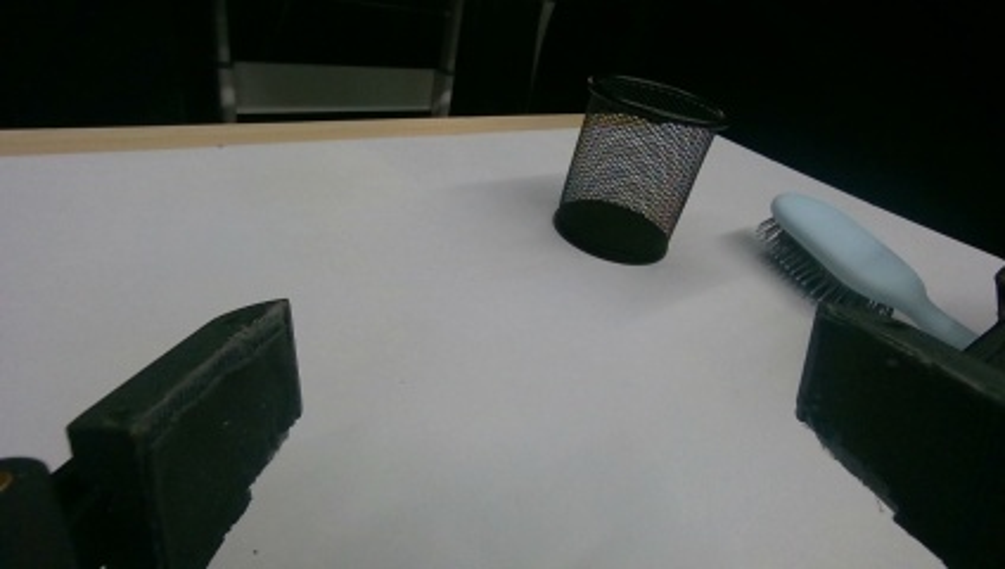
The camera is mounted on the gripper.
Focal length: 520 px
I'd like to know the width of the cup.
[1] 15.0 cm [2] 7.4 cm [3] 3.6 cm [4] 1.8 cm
2
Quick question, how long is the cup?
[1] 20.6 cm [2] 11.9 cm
2
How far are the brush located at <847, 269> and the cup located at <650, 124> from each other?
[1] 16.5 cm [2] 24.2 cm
1
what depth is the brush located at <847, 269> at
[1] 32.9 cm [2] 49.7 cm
1
